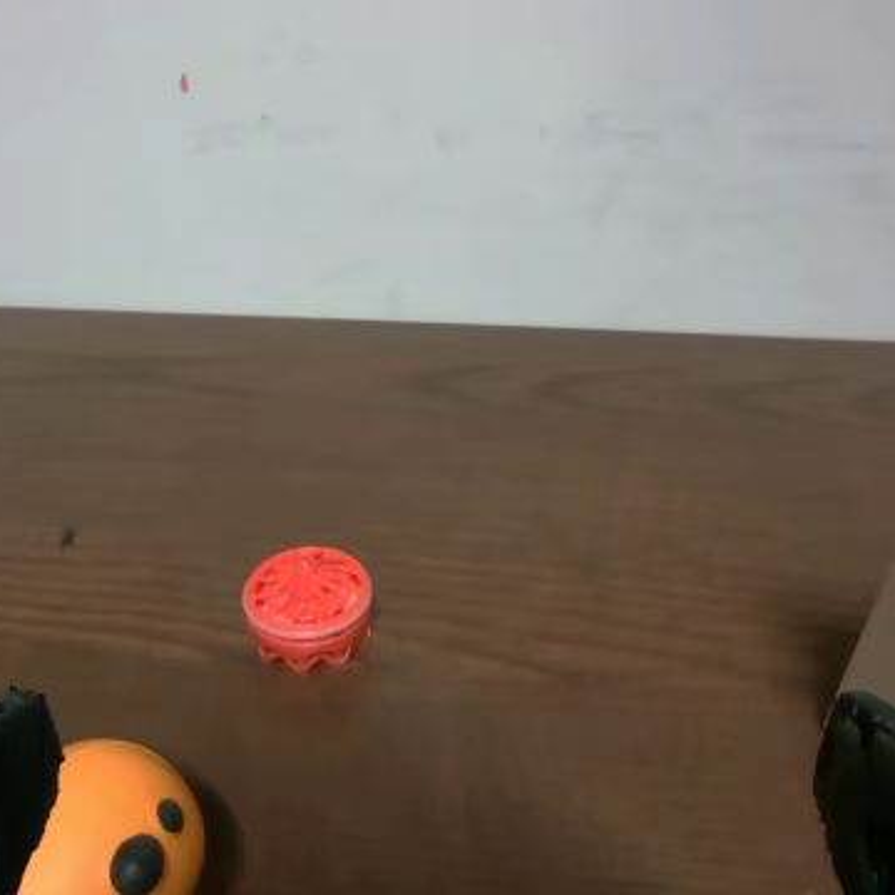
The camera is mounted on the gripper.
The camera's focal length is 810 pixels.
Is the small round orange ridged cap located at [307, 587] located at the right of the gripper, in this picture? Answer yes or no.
No.

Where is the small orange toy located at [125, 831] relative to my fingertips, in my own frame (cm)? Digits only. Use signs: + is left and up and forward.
(+7.3, -9.8, +6.4)

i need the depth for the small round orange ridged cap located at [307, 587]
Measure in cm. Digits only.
32.6

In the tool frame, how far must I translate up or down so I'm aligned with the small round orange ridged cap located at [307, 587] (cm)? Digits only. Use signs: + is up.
-12.2

